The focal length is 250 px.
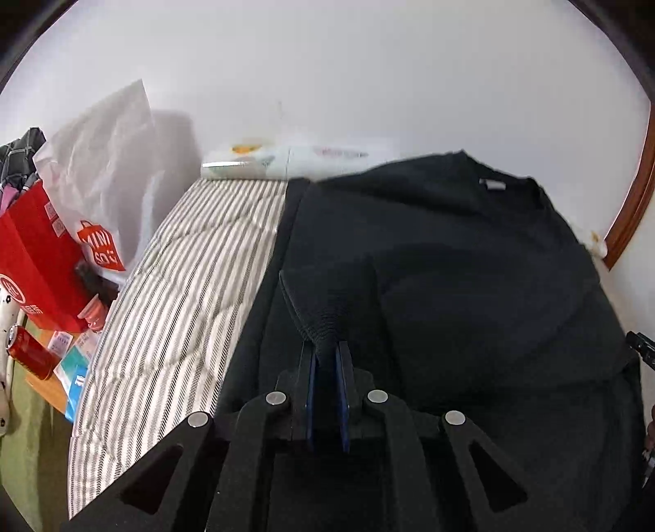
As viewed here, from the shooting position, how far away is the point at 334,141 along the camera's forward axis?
0.295 meters

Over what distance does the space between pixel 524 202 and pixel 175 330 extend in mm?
449

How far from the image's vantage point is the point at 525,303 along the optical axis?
17.4 cm

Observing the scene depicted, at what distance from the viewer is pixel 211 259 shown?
20.6 centimetres

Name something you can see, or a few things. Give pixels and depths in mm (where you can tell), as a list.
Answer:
- red shopping bag [32,253]
- striped bed [184,287]: 184 mm
- ribbed sleeve cuff [323,315]: 140 mm
- black sweatshirt [470,262]: 198 mm
- white plastic bag [102,163]

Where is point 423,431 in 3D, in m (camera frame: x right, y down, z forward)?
(0.032, 0.048, 0.066)

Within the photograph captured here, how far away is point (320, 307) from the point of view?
14.3 cm

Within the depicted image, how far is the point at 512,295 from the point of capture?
0.178m

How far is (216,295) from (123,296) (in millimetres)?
93

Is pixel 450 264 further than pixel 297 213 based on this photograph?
No

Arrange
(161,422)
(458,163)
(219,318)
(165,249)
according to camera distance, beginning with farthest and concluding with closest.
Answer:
1. (458,163)
2. (165,249)
3. (219,318)
4. (161,422)

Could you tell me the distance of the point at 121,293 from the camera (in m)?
0.174

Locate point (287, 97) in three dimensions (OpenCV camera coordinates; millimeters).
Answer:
(-46, -232, 252)

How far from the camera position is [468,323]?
0.152 m

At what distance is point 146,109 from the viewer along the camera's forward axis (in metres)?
0.199

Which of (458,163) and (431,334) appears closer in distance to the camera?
(431,334)

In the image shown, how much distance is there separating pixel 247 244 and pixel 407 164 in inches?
7.88
